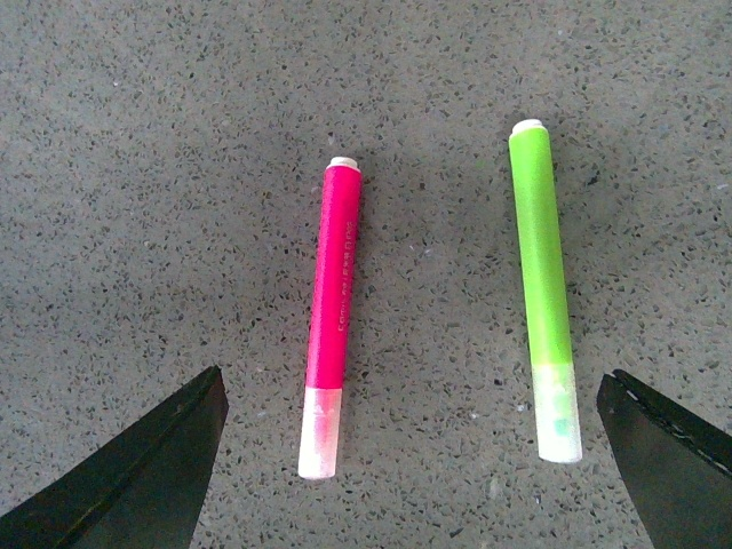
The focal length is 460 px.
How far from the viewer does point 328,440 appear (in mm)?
174

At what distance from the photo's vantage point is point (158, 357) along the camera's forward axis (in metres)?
0.203

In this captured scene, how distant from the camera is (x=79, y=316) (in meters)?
0.214

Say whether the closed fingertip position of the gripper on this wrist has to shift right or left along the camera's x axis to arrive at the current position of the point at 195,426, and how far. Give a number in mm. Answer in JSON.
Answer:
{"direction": "left", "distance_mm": 40}

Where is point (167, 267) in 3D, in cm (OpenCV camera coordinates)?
(-9.2, -0.6, 20.9)

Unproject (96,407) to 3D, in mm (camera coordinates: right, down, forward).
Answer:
(-123, 58, 205)

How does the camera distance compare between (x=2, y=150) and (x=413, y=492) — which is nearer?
(x=413, y=492)

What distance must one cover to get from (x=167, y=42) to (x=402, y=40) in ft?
0.395

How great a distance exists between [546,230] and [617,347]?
0.165 feet

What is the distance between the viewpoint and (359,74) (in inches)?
8.06

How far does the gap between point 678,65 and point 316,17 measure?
15.6 centimetres

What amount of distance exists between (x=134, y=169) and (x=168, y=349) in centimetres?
9.1

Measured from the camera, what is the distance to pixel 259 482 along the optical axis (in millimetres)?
186

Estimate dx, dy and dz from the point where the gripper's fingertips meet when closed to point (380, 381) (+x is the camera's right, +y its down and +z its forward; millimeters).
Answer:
(-2, 18, 82)

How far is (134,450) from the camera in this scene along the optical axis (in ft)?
0.235

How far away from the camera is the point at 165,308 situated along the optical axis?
0.206m

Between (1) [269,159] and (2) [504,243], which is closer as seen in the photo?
(2) [504,243]

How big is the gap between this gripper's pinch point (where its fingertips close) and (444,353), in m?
0.082

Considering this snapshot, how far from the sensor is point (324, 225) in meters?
0.185

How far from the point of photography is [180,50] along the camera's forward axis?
22.7 centimetres

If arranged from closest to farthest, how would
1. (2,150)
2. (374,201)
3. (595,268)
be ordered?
(595,268) → (374,201) → (2,150)

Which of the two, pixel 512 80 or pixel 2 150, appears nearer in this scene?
pixel 512 80

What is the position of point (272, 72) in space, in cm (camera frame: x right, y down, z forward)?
(-4.4, -9.8, 21.4)

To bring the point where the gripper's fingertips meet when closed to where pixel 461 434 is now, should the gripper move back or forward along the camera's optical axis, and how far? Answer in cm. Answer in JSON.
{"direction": "forward", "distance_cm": 7.3}

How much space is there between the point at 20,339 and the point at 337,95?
192 mm

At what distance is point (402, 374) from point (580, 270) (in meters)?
0.079

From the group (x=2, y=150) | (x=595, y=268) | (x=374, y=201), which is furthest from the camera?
(x=2, y=150)
